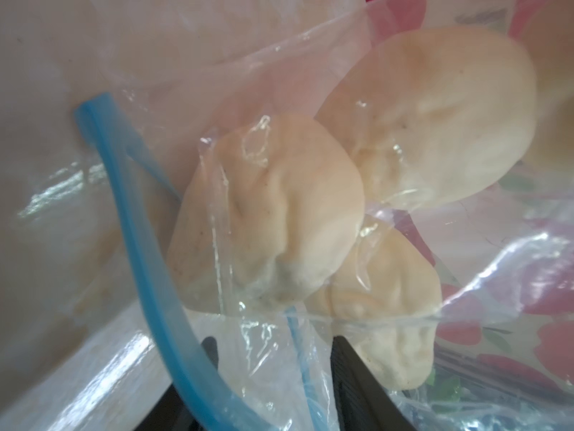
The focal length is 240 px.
The surface at x=113, y=379 or the surface at x=65, y=61, farther from camera? Tell me briefly.
=> That would be the surface at x=113, y=379.
Compute the depth of the surface at x=99, y=389 in camera coordinates. In inches, please. Tell me briefly.
=> The surface at x=99, y=389 sits about 3.8 inches away.
In three-dimensional space, how far apart are the surface at x=65, y=61 and the surface at x=52, y=403, in inches? Tell me briefly.
=> The distance is about 4.5 inches.
Looking at this photo, what's the depth of the surface at x=104, y=177, in inches? Tell me briefly.
=> Depth: 3.6 inches.
Checking: how far is the surface at x=69, y=248 from my camera right now, in inches? Tell me briefly.
=> It's roughly 3.3 inches from the lens.
In this photo, does the surface at x=52, y=403 lie less than 1 inch from the point the shot was taken from? Return a boolean.
=> False
